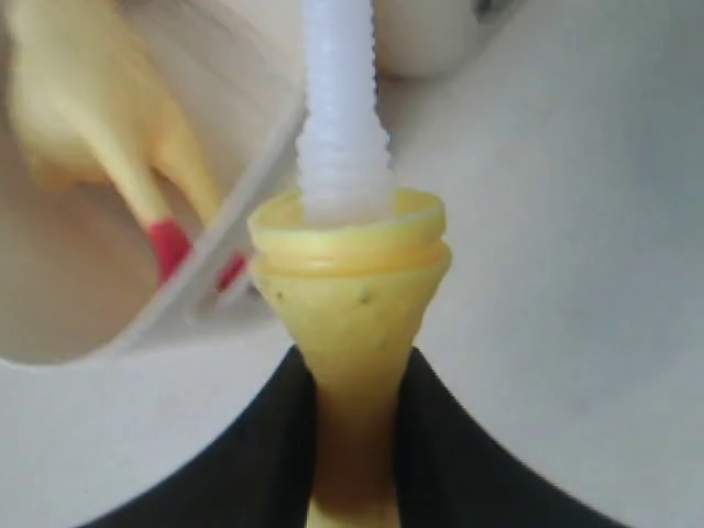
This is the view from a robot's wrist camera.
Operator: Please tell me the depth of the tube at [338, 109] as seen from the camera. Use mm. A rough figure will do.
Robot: Approximately 93 millimeters
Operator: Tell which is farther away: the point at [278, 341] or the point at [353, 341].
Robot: The point at [278, 341]
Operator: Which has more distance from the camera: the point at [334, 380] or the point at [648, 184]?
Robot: The point at [648, 184]
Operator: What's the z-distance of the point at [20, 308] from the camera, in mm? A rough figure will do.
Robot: Approximately 215 millimeters
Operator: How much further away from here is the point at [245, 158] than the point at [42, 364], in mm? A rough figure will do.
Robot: Approximately 150 millimeters
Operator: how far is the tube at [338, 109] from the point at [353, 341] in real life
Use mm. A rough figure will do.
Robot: Approximately 40 millimeters
